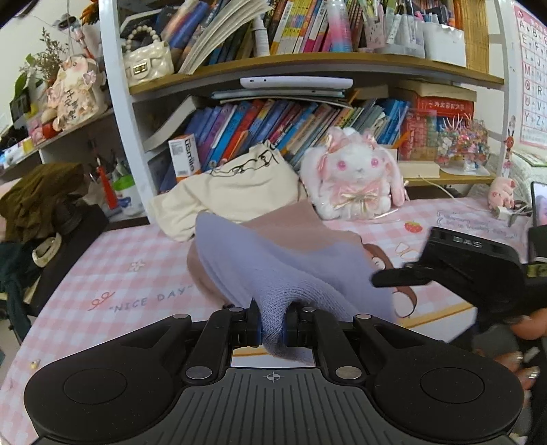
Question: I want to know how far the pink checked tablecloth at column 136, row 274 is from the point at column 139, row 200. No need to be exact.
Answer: 28cm

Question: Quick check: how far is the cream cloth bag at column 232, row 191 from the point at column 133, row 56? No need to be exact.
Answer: 39cm

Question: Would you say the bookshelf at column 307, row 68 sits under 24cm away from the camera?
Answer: no

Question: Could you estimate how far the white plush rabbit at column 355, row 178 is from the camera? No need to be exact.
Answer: 45cm

